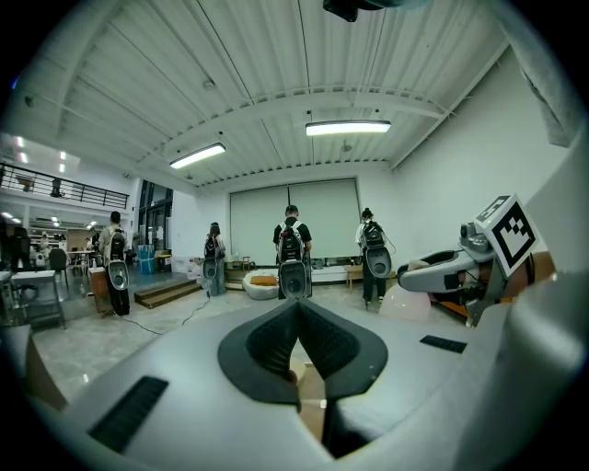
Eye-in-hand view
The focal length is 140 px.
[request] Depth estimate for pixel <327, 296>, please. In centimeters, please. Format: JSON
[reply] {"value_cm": 252.7}
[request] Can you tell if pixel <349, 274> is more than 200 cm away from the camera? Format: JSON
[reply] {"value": true}
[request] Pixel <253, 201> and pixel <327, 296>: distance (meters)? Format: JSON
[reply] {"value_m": 3.119}
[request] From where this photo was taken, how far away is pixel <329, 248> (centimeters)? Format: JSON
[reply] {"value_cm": 342.1}
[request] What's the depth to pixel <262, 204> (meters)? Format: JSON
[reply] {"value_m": 3.814}
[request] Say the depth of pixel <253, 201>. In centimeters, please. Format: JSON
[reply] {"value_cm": 386.6}
